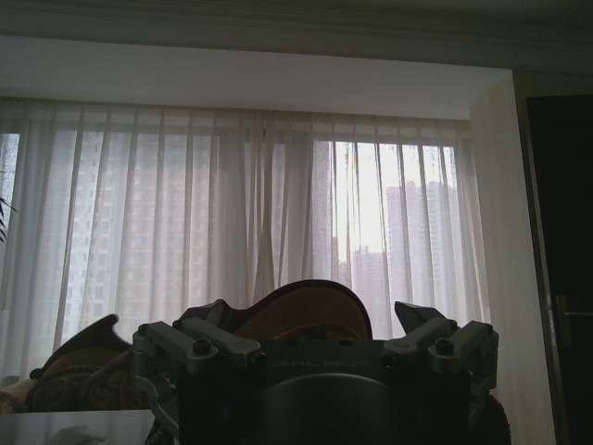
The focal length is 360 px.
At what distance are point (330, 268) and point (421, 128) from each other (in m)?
1.34

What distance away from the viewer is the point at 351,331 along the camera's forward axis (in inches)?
66.53

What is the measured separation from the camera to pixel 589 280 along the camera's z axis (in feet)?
5.40

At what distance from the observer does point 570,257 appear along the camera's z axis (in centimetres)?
167.3

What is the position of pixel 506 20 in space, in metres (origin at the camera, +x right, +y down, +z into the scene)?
(1.163, -1.114, 1.950)

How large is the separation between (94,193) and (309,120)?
1647 mm

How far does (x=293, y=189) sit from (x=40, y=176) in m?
1.77

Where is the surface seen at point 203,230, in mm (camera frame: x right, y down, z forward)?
(-625, 36, 2536)

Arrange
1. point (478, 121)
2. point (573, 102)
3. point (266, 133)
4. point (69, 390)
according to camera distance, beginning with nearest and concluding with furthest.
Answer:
point (69, 390) → point (573, 102) → point (478, 121) → point (266, 133)

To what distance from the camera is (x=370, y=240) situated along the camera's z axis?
2.66 meters

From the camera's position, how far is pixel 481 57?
6.413 feet

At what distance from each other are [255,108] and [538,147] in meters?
1.72

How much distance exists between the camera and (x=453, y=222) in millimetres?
2745

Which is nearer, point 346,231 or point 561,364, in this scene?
point 561,364

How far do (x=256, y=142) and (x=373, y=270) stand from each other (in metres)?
1.28

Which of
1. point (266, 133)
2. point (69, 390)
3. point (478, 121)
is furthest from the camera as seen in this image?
point (266, 133)

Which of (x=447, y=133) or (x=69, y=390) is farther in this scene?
(x=447, y=133)

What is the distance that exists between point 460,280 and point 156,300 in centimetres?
217.1

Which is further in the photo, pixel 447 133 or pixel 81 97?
pixel 447 133

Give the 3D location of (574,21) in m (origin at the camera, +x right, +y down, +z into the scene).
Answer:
(1.528, -1.106, 1.954)

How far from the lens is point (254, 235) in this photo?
8.431 ft

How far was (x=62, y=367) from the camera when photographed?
159.5 centimetres

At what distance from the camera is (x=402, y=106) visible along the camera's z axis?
8.028 ft
